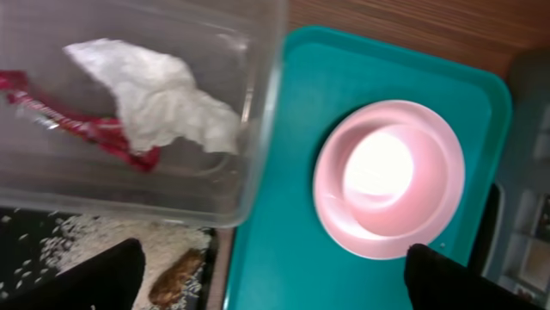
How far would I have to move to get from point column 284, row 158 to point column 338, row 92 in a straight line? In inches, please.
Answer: 3.9
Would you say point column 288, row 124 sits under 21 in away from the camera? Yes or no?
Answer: yes
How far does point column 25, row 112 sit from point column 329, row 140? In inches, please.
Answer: 11.8
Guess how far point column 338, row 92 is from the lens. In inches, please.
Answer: 12.6
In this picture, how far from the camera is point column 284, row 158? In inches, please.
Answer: 12.6
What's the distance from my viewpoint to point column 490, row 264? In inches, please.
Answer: 13.4
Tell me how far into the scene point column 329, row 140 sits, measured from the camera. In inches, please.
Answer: 11.8
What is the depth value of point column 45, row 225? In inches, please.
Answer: 11.3
